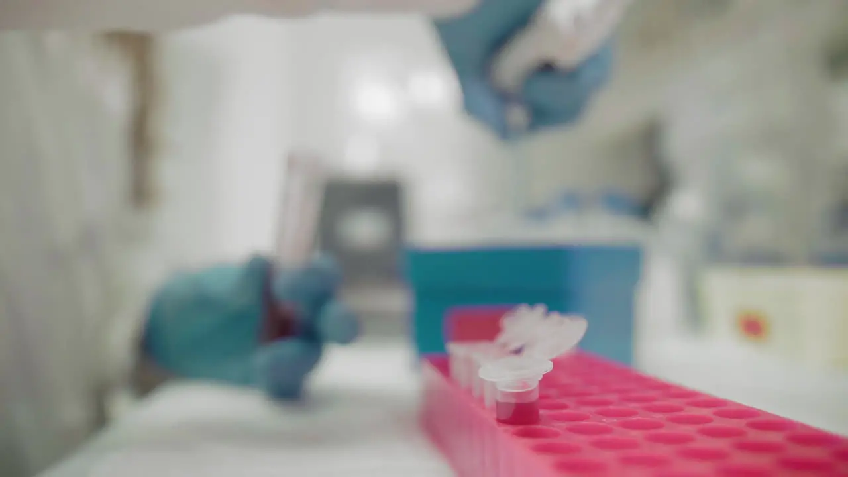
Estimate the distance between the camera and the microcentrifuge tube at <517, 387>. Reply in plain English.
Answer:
The estimated depth of the microcentrifuge tube at <517, 387> from the camera is 212 mm.
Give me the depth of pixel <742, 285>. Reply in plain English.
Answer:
Pixel <742, 285> has a depth from the camera of 449 mm.
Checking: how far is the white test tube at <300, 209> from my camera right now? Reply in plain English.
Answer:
The photo places the white test tube at <300, 209> at a depth of 348 mm.
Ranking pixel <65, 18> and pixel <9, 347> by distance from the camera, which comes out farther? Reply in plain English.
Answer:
Of the pair pixel <65, 18> and pixel <9, 347>, the one farther out is pixel <9, 347>.
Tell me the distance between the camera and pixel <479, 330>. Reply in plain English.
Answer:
Relative to the camera, pixel <479, 330> sits at a depth of 331 mm.
